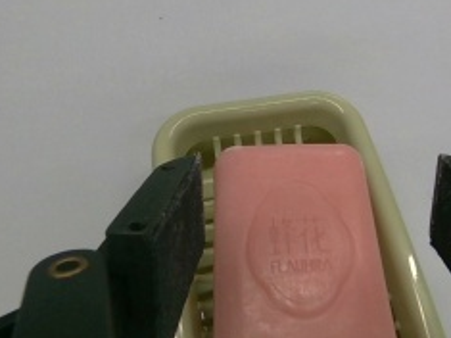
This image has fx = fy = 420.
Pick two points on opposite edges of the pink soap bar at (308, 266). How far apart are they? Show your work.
Real span ≈ 4.7 cm
Edges: (215, 269), (380, 265)
Span in pixels = sqrt((380 - 215)^2 + (269 - 265)^2) = 165 px
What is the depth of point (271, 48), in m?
0.227
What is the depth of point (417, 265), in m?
0.140
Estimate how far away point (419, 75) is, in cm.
22.2
